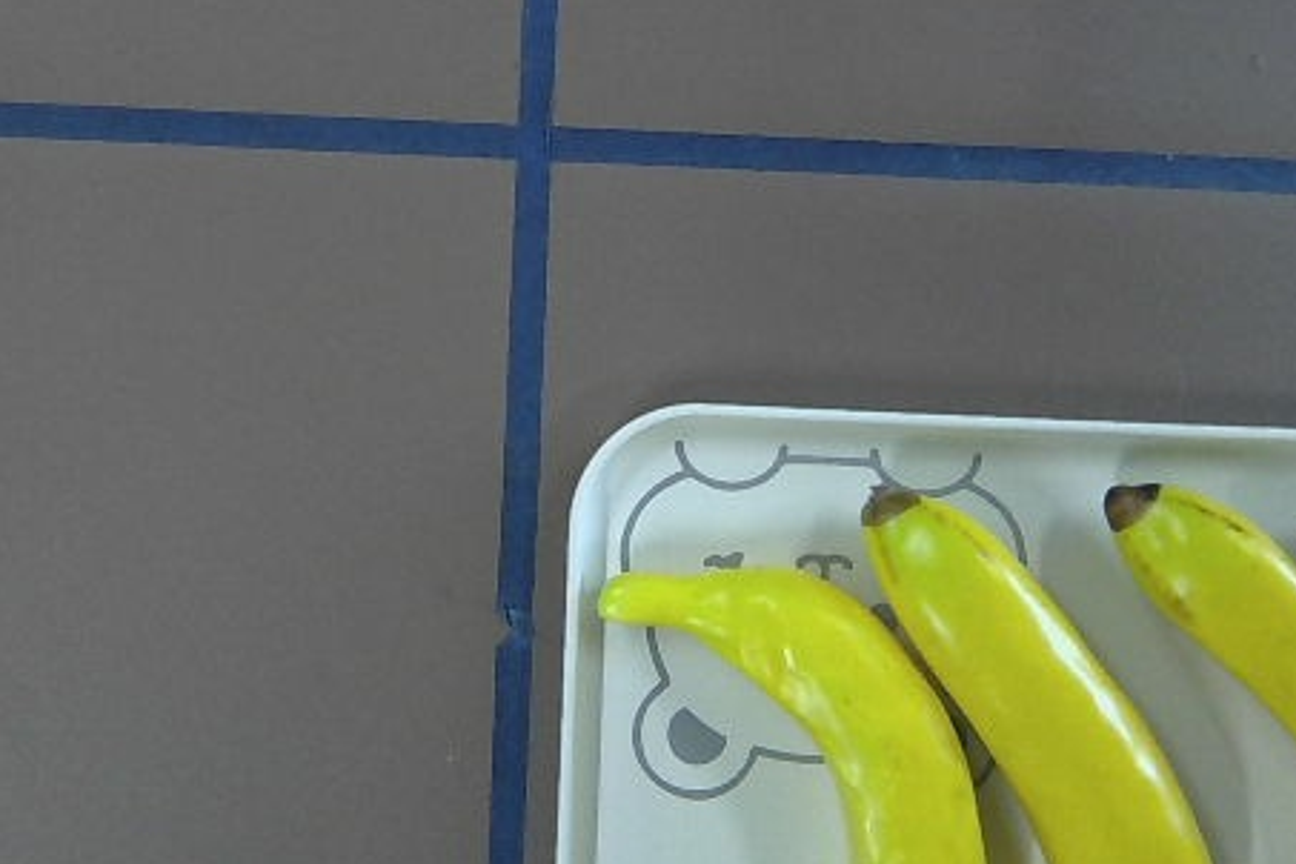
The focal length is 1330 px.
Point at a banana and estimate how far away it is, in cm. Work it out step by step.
Position in the image: (1071, 739)
Opposite edges: (985, 741), (1105, 674)
Size in the image = sqrt((1105 - 985)**2 + (741 - 674)**2) = 137 px
Physical size ~ 3.5 cm
Depth = focal length * physical size / size in the image = 1330 * 3.5 / 137 = 34.0 cm
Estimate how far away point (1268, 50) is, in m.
0.383
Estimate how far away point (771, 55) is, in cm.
37.9
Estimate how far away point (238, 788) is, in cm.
36.8
